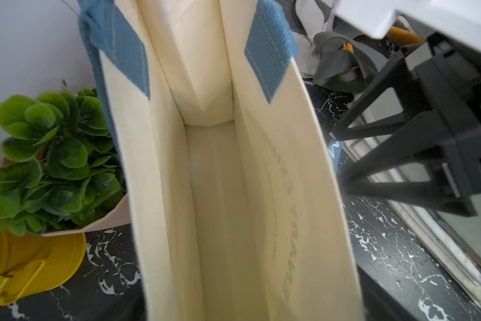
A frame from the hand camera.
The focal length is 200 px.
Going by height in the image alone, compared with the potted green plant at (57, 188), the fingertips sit lower.
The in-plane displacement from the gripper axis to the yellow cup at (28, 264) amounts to 23.5 centimeters to the left and 9.1 centimeters down.
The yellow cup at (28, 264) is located 26.2 centimeters from the end effector's fingertips.
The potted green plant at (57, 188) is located 18.2 centimeters from the end effector's fingertips.
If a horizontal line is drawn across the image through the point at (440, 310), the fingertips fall above it.
